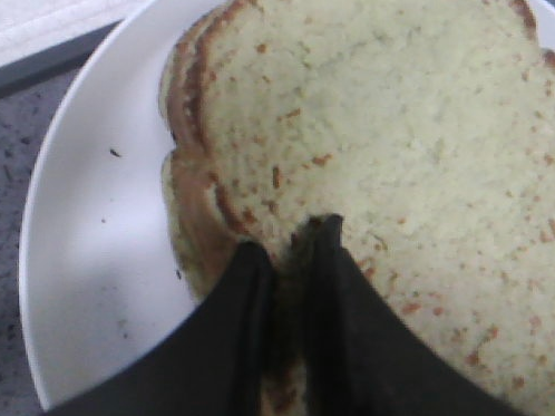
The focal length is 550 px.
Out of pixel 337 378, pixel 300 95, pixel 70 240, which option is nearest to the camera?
pixel 337 378

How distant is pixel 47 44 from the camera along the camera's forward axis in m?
0.150

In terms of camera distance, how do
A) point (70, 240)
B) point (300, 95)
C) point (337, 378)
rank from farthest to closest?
point (70, 240)
point (300, 95)
point (337, 378)

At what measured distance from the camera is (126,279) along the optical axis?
14.9 cm

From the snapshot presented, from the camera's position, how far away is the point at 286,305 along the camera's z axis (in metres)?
0.120

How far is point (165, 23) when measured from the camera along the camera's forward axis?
0.472 ft

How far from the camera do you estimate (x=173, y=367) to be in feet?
0.242

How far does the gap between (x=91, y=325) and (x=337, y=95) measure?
84 mm

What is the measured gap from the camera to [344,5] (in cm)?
12.4

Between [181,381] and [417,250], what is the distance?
7.4 cm

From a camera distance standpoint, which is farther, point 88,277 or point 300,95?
point 88,277

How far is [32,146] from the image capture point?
0.153 meters

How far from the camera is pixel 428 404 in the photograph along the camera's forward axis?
6.6 cm

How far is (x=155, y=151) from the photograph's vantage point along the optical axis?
0.152m

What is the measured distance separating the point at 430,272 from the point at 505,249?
2.0 centimetres

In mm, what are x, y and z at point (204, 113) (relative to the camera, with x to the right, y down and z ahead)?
(-17, -21, 123)

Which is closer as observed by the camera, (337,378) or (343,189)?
(337,378)

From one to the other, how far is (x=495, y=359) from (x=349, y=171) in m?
0.057

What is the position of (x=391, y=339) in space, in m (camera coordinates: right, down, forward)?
(0.017, 0.020, 0.085)

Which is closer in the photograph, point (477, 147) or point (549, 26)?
point (477, 147)

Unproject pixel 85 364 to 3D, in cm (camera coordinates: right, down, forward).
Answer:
(-4.6, 3.7, 13.9)

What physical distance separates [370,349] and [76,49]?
12.0 cm

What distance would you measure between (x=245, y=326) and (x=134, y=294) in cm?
6.7
